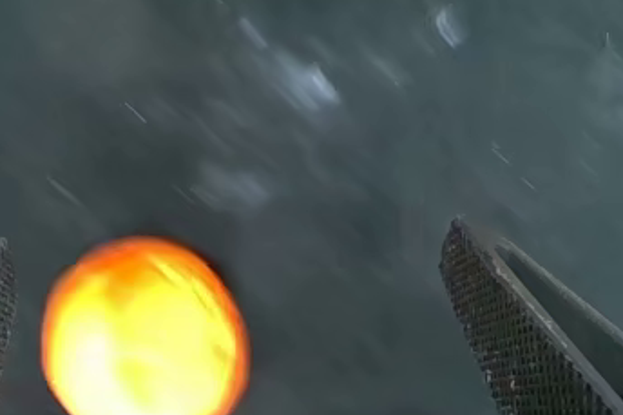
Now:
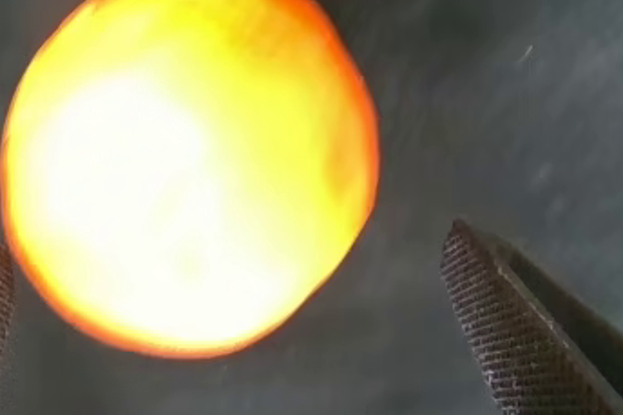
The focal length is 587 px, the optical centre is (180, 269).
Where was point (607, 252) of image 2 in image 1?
[425, 385]
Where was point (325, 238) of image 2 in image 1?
[205, 379]
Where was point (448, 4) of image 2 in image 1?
[284, 247]
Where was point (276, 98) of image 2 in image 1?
[174, 315]
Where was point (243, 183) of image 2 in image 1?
[160, 354]
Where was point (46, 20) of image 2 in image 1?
[61, 264]
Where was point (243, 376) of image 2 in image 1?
out of view
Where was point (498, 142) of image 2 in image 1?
[333, 319]
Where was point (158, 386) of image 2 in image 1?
out of view
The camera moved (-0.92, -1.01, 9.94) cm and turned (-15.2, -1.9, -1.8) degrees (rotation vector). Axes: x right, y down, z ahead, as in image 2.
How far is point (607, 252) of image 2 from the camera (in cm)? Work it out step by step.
In image 1: (425, 385)
Lens distortion: small
With the camera's turn undone = (425, 385) rotated by (15.2, 1.9, 1.8) degrees = (442, 236)
Shift in x = 442 - 607 = -165 px
Pixels from centre = 442 - 180 = 262 px
Depth = (focal length * move right - pixels from centre * move ahead) / shift = (587 * (-0.92) - 262 * 9.94) / (-165) = (-540.04 - 2604.28) / (-165) = -3144.32 / (-165) = 19.1 cm
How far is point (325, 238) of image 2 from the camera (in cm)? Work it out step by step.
In image 1: (205, 379)
Lens distortion: small
With the camera's turn undone = (205, 379) rotated by (15.2, 1.9, 1.8) degrees = (223, 223)
Shift in x = 223 - 325 = -102 px
Pixels from centre = 223 - 180 = 43 px
Depth = (focal length * move right - pixels from centre * move ahead) / shift = (587 * (-0.92) - 43 * 9.94) / (-102) = (-540.04 - 427.42) / (-102) = -967.46 / (-102) = 9.5 cm
